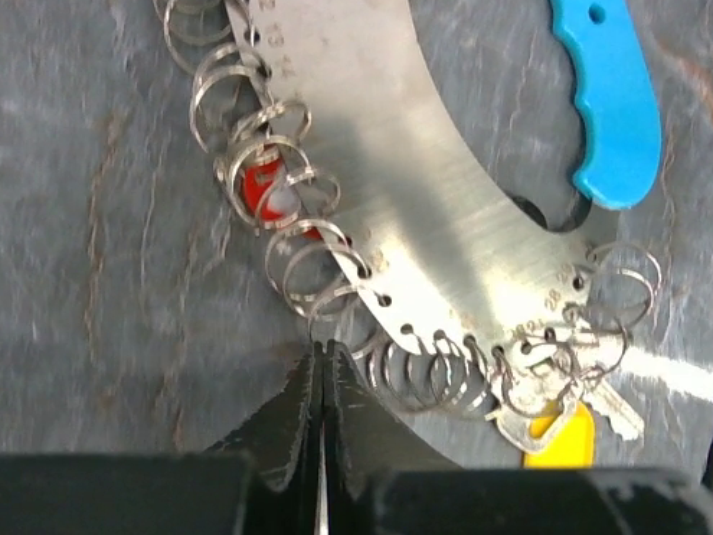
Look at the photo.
**Does the metal crescent plate seen at column 411, row 183 fall at a range of less than 10 cm from the camera? True or false?**
false

**how much deeper in the frame is the yellow key seen at column 561, row 436 than the surface at column 236, row 266
(Unit: centimetres) Answer in a sentence.**
The depth of the yellow key seen at column 561, row 436 exceeds that of the surface at column 236, row 266 by 2.7 cm.

**What's the z-distance of the red key seen at column 262, row 186 from the camera in centimetres? Answer in a sentence.**
The depth at the red key seen at column 262, row 186 is 14.5 cm.

**i need the depth for the surface at column 368, row 54
(Unit: centimetres) Answer in a sentence.**
Measured from the camera, the surface at column 368, row 54 is 15.7 cm away.

**Check which of the cyan-blue handle seen at column 604, row 84 and the surface at column 244, row 312 is farther from the camera. Answer in a sentence.**
Looking at the cyan-blue handle seen at column 604, row 84 and the surface at column 244, row 312, the one further back is the cyan-blue handle seen at column 604, row 84.

